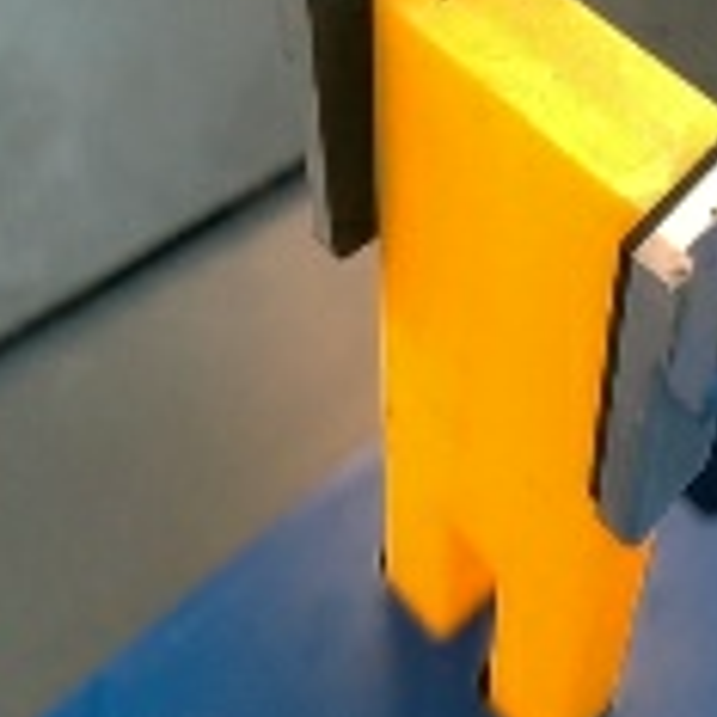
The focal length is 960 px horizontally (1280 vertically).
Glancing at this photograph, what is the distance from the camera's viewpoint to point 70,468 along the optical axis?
0.30 metres

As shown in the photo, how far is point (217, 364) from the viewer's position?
324 mm

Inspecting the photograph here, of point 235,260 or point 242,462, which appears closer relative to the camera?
point 242,462

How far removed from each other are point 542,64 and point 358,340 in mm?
202

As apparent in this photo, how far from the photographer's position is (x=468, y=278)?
0.14 m

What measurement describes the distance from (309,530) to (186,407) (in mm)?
102

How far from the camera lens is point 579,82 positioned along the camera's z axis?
12.5 cm

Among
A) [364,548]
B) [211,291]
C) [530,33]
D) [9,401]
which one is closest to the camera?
[530,33]

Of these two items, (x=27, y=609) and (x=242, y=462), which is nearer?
(x=27, y=609)

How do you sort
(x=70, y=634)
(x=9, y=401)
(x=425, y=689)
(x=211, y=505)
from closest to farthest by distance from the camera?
1. (x=425, y=689)
2. (x=70, y=634)
3. (x=211, y=505)
4. (x=9, y=401)

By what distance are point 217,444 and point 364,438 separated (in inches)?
1.81

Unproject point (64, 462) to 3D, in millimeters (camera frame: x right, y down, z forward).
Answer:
(-90, 25, 304)

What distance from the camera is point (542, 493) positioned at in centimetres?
15.1

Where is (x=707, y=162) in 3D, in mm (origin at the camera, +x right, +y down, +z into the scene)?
(43, -18, 116)

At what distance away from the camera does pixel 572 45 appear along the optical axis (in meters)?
0.13

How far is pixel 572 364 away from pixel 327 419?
0.18 m

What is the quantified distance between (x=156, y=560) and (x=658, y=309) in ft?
0.67

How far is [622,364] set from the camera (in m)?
0.12

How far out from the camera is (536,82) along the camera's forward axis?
126mm

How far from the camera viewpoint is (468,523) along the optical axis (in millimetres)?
174

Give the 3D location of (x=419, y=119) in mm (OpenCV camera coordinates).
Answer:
(9, -25, 140)

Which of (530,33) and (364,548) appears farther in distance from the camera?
(364,548)

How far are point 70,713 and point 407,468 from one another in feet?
0.27
